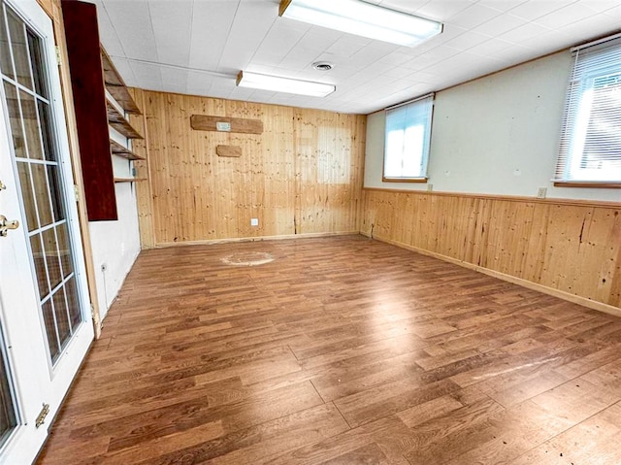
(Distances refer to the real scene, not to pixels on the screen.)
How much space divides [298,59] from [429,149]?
2.50 metres

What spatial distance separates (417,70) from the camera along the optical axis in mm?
3578

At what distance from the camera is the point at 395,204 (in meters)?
5.45

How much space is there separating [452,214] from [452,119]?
1373 mm

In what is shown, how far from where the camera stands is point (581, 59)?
2.82 meters

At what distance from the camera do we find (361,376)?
5.96 feet

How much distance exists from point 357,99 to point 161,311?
437cm

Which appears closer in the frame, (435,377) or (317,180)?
(435,377)

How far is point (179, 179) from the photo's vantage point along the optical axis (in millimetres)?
5000

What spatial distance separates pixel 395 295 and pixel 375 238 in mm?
3066

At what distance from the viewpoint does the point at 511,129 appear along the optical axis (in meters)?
3.48

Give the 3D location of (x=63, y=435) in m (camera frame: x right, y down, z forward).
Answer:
(-1.16, 0.95, 1.37)

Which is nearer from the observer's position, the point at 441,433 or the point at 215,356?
the point at 441,433

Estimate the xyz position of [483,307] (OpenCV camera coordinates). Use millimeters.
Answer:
(1680, 725, 2816)

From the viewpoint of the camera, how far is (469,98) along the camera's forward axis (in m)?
3.98

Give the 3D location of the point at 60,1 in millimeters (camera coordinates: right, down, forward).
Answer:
(-1595, -1475, 1854)

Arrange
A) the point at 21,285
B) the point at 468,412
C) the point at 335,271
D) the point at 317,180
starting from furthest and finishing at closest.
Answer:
the point at 317,180
the point at 335,271
the point at 468,412
the point at 21,285

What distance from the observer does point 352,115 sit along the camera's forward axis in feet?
20.0

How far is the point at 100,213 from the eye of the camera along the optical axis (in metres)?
2.17

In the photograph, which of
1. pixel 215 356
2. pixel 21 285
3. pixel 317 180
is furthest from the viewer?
pixel 317 180

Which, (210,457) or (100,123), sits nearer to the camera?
(210,457)

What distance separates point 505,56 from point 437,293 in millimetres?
2678

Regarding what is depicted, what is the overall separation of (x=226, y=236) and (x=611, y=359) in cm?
509
